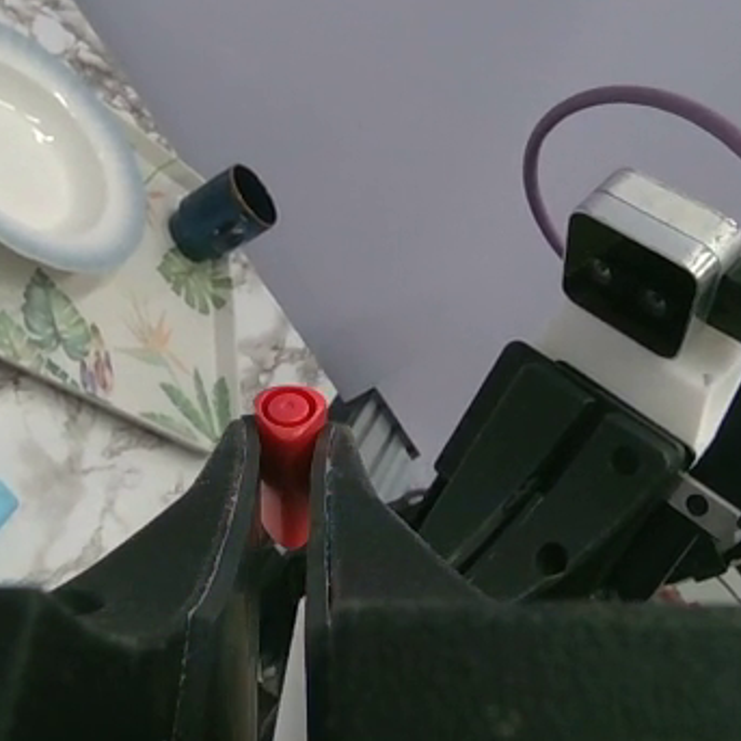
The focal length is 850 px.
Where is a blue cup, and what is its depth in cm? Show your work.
Location: (230, 208)
Edge pixels: (173, 241), (264, 190)
Span in pixels = √((264 - 173)² + (241 - 190)²) = 104 px
True span ≈ 9.4 cm
Distance = focal length · true span / span in pixels = 850 · 9.4 / 104 = 76.8 cm
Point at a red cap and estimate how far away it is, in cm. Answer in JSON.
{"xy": [292, 413], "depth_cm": 13.8}
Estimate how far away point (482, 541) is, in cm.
22.8
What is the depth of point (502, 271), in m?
0.85
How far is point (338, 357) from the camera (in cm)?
93.1
